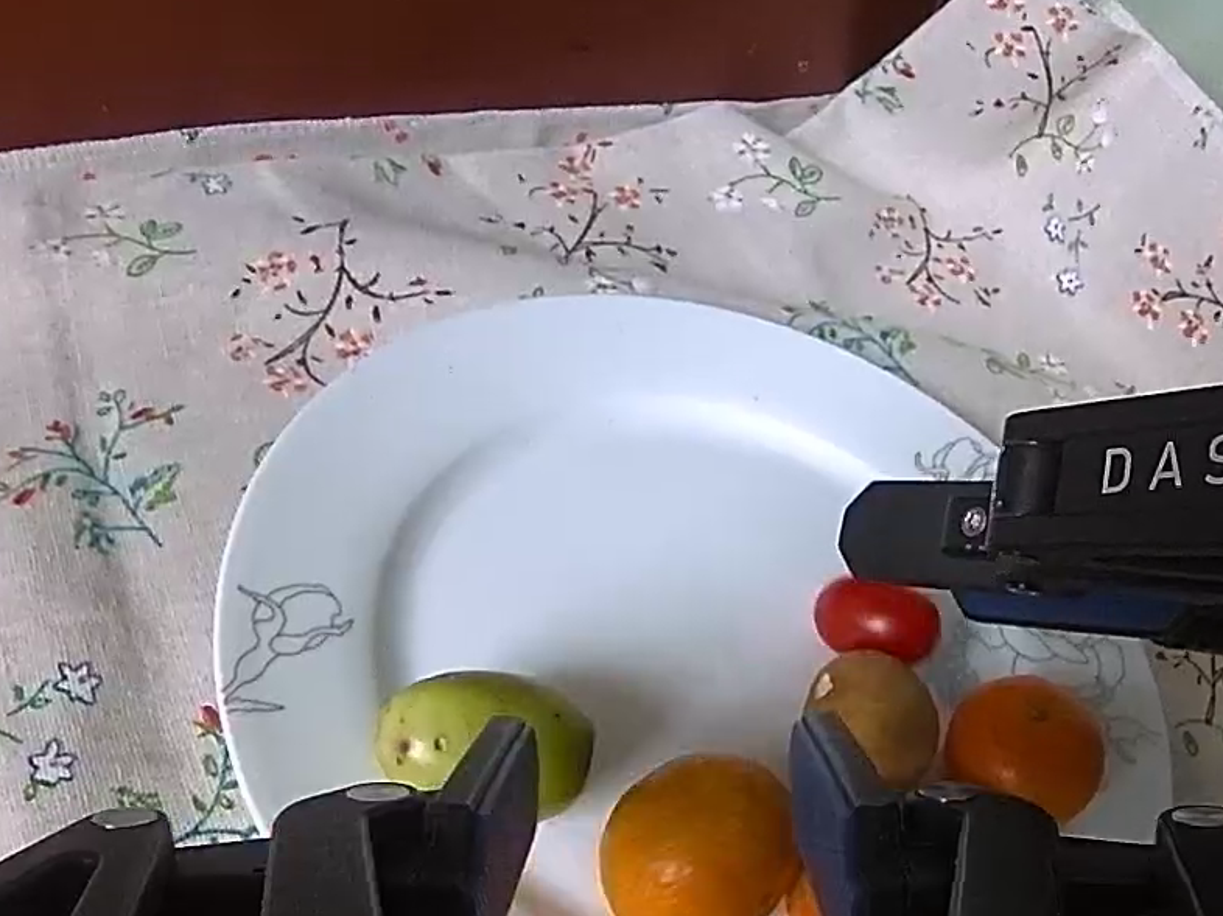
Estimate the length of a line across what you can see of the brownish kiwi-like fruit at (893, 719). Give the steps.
Physical size ≈ 2.7 cm
Opposite edges: (830, 661), (932, 756)
Size in pixels = √((932 - 830)² + (756 - 661)²) = 139 px
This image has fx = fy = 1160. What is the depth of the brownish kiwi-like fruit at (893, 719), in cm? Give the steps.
Depth = focal length · physical size / size in pixels = 1160 · 2.7 / 139 = 22.5 cm
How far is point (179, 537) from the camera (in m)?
0.228
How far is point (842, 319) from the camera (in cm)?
34.1
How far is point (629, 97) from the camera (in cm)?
36.9
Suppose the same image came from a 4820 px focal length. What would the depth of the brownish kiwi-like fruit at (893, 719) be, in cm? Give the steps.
Depth = focal length · physical size / size in pixels = 4820 · 2.7 / 139 = 93.6 cm
